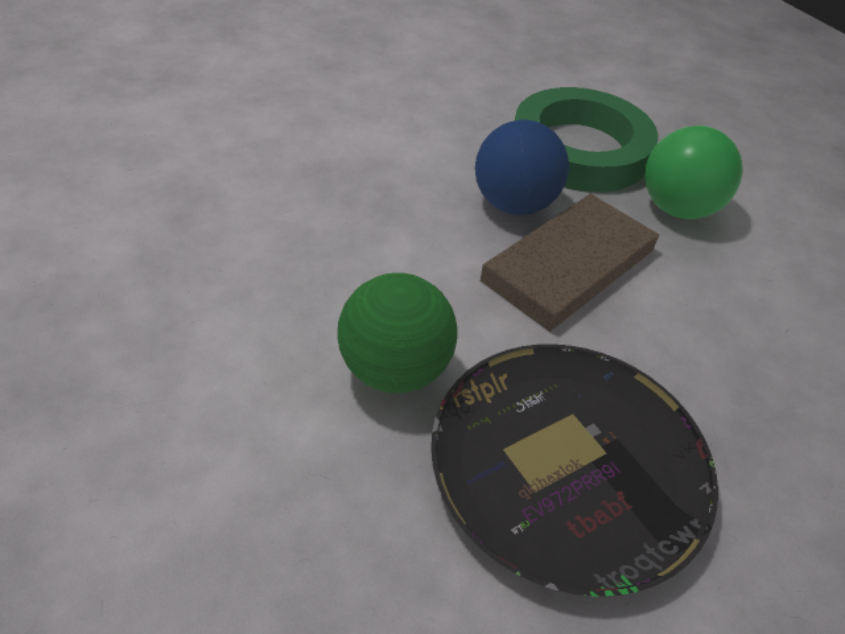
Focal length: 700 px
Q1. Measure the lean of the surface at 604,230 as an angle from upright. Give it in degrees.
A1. 90°.

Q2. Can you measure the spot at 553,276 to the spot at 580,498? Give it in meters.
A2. 0.151 metres.

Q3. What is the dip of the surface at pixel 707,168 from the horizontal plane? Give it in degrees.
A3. 50°.

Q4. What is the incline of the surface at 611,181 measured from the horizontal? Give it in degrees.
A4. 90°.

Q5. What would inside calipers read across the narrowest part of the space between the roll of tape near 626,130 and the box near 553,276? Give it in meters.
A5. 0.023 metres.

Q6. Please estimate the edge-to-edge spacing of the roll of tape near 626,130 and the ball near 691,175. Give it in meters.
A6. 0.008 metres.

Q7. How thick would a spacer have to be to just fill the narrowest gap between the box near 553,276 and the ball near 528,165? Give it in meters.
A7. 0.010 metres.

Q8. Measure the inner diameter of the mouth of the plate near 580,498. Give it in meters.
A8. 0.145 metres.

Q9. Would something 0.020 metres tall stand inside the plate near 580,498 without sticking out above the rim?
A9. No.

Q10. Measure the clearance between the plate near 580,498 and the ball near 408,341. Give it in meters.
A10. 0.009 metres.

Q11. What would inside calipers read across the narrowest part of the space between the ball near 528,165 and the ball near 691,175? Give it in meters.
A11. 0.060 metres.

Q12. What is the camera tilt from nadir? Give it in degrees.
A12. 43°.

